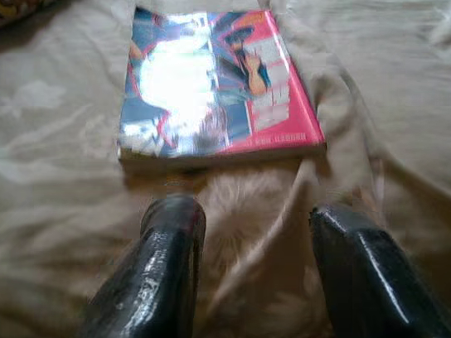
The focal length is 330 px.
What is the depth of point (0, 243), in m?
0.18
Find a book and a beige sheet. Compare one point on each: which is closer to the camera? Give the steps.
Book: pixel (217, 79), depth ≈ 25.0 cm
Beige sheet: pixel (55, 215), depth ≈ 18.8 cm
Comparison: 18.8 < 25.0
Closer to the camera: beige sheet
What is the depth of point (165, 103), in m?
0.23
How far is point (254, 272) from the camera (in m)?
0.19
